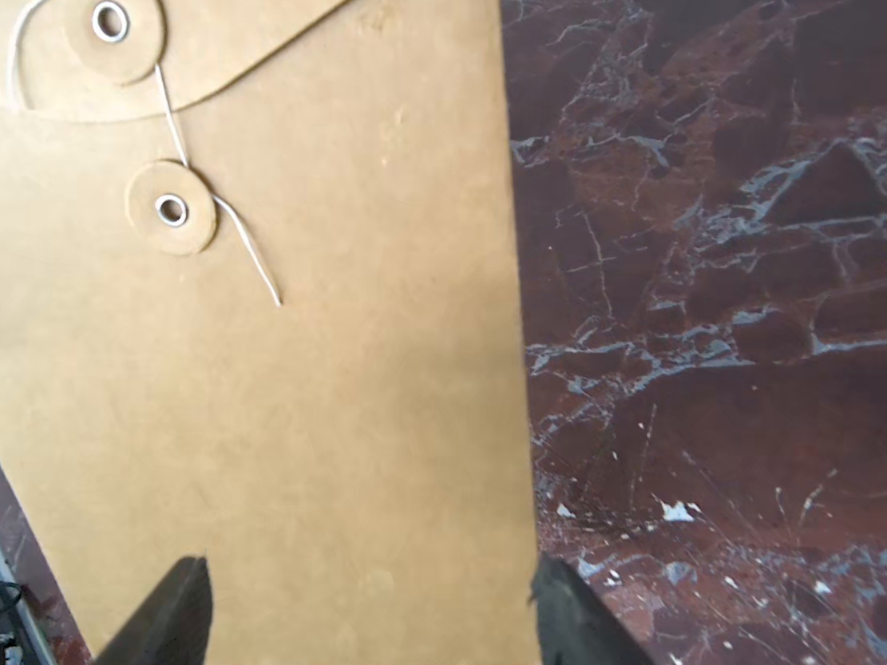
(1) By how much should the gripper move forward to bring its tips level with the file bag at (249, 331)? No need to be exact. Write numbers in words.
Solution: six centimetres
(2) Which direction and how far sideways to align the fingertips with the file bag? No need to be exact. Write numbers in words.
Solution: left by three centimetres
